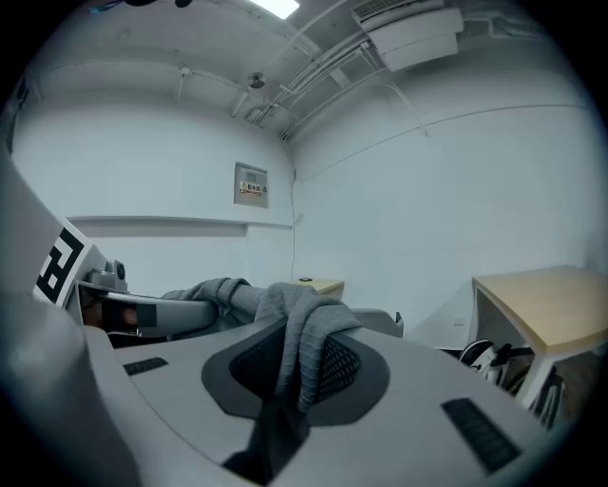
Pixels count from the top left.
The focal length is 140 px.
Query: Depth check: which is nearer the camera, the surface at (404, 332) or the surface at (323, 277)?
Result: The surface at (404, 332).
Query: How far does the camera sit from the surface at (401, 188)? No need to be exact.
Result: 1.0 m.
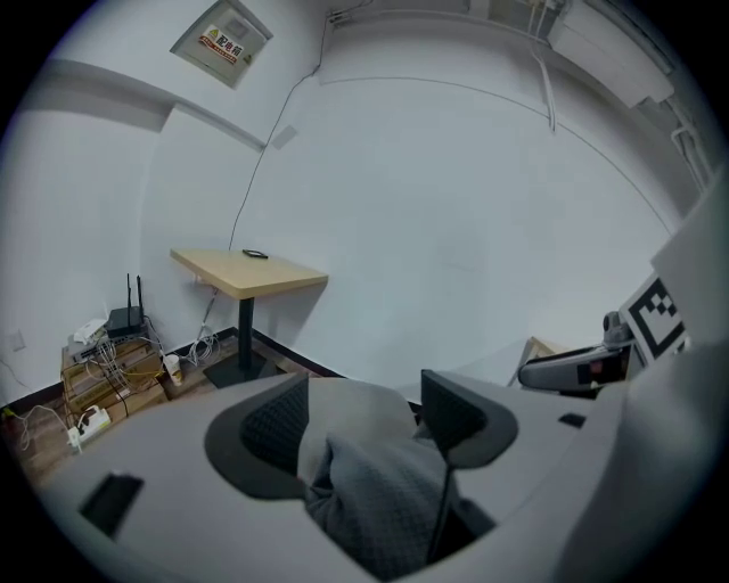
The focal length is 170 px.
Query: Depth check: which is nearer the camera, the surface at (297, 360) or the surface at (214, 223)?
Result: The surface at (214, 223).
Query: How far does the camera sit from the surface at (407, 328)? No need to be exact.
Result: 0.9 m.
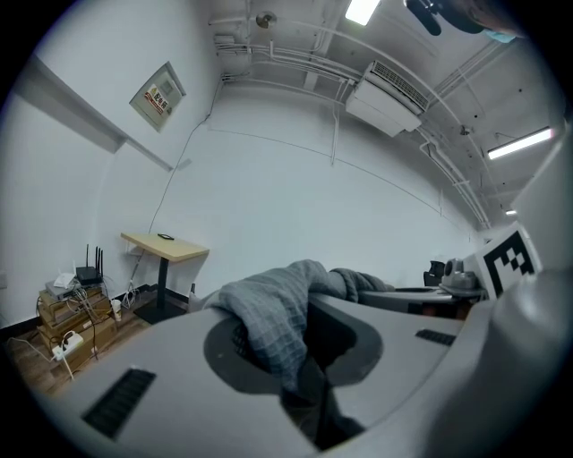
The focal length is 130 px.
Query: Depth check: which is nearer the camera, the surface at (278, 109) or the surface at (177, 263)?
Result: The surface at (177, 263).
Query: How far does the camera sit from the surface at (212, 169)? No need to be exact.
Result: 1.2 m.
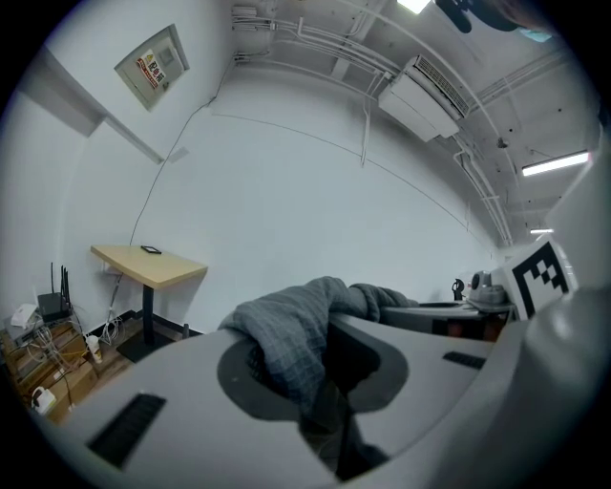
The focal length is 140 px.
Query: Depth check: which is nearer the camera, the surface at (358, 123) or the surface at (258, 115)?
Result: The surface at (258, 115).
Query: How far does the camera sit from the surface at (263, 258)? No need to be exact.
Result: 1.0 m.
